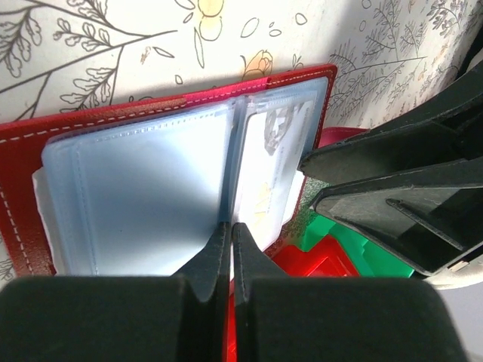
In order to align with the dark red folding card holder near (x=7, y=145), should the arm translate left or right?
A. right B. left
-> B
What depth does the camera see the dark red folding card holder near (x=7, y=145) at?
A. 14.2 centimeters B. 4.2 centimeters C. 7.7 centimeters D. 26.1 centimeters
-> C
